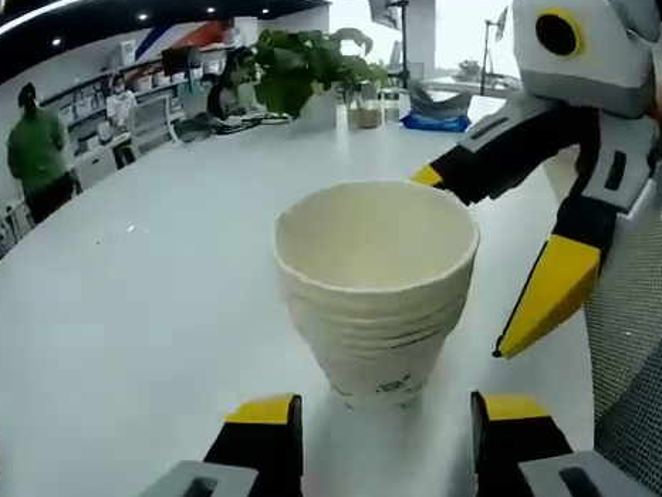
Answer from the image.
Which is farther away in this picture, the white table at pixel 135,313 or the potted plant at pixel 299,64? Answer: the potted plant
Report the depth value at the point at 239,254. Round it. Answer: about 12 inches
camera to the point at 442,308 distance pls
Round it. Answer: about 3 inches
How far does the point at 480,44 lie from the point of view of this shot? Round it. Answer: about 154 inches
What is the depth value of the point at 327,406? Round it. Answer: about 6 inches
From where the camera stands, is the point at 154,368 or the point at 374,17 closer? Answer: the point at 154,368
Can you tell how far the point at 199,60 is from the camera? Round it. Answer: about 129 inches
The potted plant at pixel 299,64 to the white table at pixel 135,313, how far? Round it. Answer: about 24 inches
